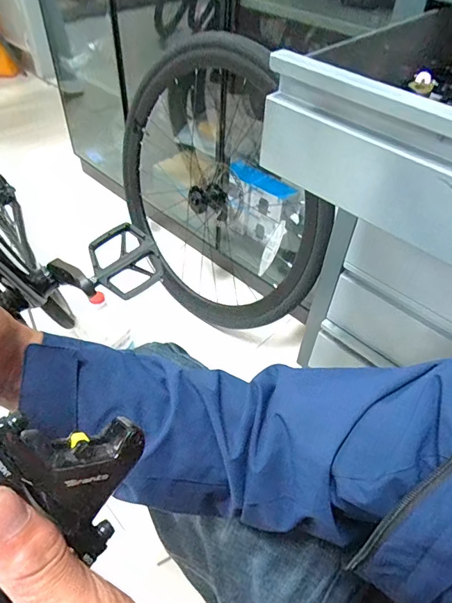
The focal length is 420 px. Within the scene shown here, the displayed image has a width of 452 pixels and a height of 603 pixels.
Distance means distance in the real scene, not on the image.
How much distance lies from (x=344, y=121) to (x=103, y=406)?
30.6cm

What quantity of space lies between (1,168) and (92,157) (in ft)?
1.713

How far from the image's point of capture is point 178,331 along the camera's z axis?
47.58 inches

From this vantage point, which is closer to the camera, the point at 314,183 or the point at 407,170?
the point at 407,170

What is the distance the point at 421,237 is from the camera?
0.356 m

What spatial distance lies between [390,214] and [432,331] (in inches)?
18.79

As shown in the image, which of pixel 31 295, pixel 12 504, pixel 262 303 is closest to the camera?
pixel 12 504

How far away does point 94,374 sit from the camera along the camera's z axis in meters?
0.313

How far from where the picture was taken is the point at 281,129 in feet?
1.312

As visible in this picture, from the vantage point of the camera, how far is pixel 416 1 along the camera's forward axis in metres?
0.560

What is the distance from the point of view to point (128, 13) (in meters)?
2.220

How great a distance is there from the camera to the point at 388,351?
0.856 m

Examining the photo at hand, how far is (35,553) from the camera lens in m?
0.170

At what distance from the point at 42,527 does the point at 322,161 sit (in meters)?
0.349

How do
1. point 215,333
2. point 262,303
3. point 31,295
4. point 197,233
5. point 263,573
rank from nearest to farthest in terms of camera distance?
1. point 263,573
2. point 31,295
3. point 262,303
4. point 215,333
5. point 197,233

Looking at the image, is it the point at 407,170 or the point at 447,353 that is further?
the point at 447,353

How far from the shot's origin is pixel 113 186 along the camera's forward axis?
1.537m

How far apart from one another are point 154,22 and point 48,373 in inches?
99.53

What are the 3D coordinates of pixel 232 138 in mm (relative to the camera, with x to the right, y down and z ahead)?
(17, -424, 1103)

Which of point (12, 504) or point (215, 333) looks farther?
point (215, 333)

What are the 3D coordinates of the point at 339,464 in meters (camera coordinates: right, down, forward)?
(0.078, 0.112, 0.291)

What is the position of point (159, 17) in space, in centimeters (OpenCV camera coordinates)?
(-35.1, -150.3, 223.5)

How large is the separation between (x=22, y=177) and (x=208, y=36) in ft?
3.948
